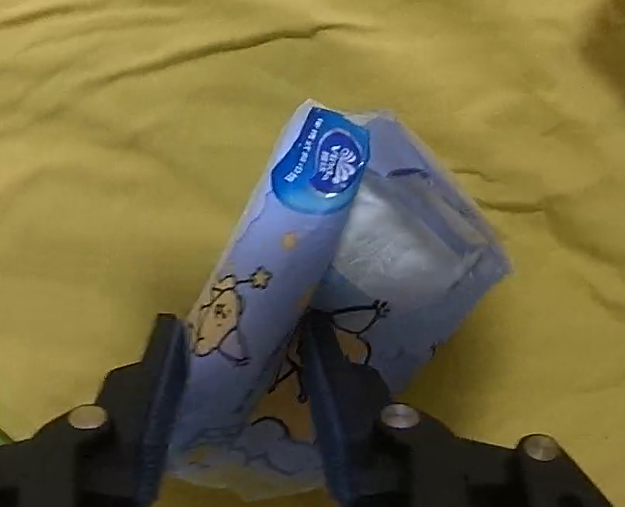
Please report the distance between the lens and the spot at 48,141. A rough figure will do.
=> That's 5 in.
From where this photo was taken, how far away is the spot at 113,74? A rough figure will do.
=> Roughly 4 in.
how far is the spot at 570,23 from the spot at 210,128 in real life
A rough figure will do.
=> Close to 4 in.
